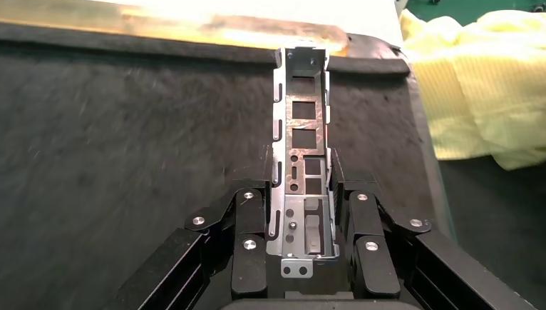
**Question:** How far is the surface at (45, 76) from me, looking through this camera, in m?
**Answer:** ~0.272 m

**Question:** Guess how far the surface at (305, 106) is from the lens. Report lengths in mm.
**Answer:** ~169 mm

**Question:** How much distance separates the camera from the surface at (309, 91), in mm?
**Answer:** ~172 mm

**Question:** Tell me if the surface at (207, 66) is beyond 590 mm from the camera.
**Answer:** No

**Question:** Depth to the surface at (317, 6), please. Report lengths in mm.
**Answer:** ~376 mm

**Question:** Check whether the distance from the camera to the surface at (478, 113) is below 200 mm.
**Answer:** No

